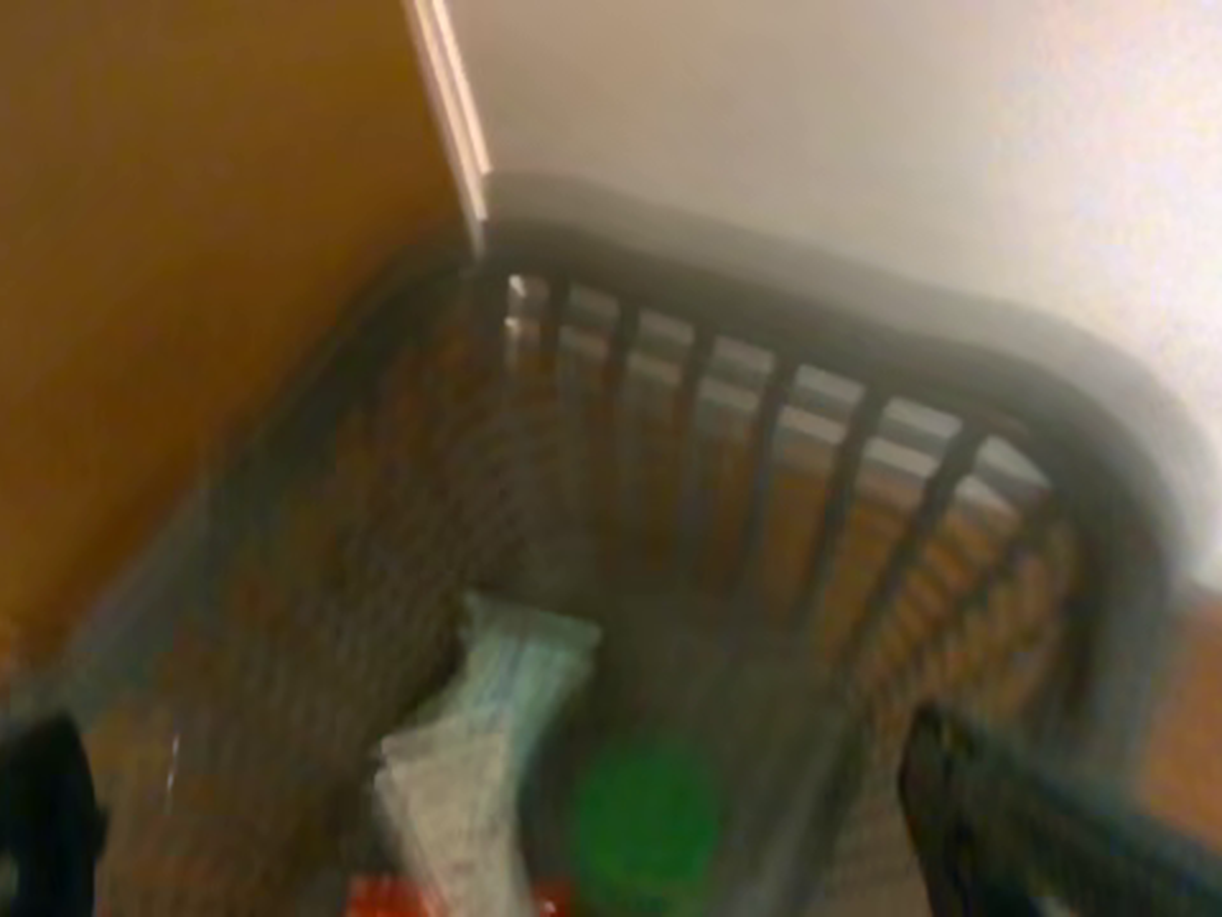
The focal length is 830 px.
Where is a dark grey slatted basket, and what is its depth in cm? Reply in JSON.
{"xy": [780, 548], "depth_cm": 43.7}
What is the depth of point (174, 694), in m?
0.313
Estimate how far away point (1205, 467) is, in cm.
47.4
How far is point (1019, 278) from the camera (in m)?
0.446
